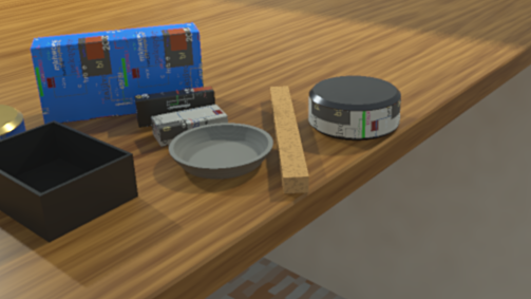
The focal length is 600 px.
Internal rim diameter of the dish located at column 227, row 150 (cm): 8.0 cm
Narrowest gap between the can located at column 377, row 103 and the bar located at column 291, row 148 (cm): 1.4 cm
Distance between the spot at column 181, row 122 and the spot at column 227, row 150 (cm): 5.6 cm
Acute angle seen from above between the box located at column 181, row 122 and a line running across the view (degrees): 24 degrees
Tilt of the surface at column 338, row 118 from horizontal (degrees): 90 degrees
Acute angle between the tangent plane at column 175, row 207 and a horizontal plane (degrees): 0 degrees
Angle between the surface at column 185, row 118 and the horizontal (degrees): 2 degrees
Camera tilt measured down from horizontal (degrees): 26 degrees
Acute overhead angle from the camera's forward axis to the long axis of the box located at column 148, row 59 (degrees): 76 degrees
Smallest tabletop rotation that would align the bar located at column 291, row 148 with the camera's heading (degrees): 2 degrees
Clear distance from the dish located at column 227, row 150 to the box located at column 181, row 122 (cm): 0.5 cm
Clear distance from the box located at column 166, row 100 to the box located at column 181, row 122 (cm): 1.1 cm
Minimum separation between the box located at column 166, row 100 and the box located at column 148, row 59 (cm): 2.1 cm
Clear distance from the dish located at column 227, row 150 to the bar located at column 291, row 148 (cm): 0.5 cm
